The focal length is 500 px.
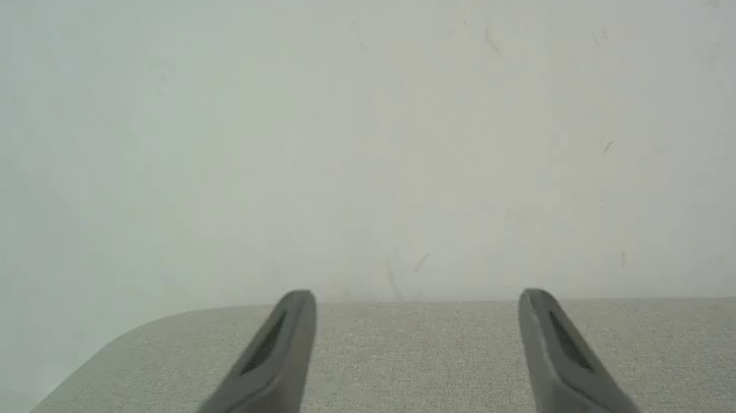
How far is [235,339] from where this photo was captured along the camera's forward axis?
0.462m

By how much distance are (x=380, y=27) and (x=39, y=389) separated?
681mm

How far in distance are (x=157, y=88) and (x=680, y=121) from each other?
525 mm

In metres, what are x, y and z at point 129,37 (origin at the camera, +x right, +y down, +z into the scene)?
(-0.233, -0.166, 0.528)

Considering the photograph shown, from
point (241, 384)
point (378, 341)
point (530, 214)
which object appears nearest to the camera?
point (241, 384)

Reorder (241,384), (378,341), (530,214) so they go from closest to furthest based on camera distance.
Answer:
(241,384) → (378,341) → (530,214)

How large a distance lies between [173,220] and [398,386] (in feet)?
1.191

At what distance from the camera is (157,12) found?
513mm

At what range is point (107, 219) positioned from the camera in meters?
0.610

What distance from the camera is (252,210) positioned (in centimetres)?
57.6

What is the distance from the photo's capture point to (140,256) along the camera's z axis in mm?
623

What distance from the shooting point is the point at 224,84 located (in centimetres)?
52.8

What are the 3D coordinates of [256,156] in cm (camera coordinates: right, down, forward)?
(-11.6, -5.2, 55.2)

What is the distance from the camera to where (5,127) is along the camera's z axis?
0.591 meters

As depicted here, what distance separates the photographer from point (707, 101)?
44.5cm

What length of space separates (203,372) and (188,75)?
0.293m

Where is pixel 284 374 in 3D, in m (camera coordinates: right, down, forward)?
(-0.014, 0.027, 0.082)

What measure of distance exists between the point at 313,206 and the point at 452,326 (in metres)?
0.223

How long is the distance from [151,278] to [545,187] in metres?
0.473

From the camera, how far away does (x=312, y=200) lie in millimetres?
559

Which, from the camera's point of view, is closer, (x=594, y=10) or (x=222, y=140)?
(x=594, y=10)
